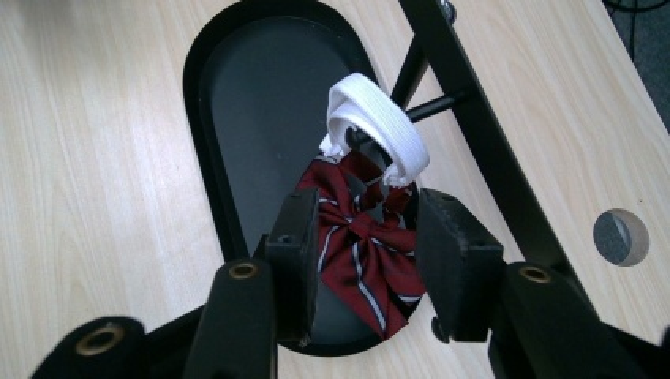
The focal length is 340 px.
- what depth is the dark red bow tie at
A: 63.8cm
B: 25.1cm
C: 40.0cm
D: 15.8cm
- B
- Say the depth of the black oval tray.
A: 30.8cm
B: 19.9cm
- A
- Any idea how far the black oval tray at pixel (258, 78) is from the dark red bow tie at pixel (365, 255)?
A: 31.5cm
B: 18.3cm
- B
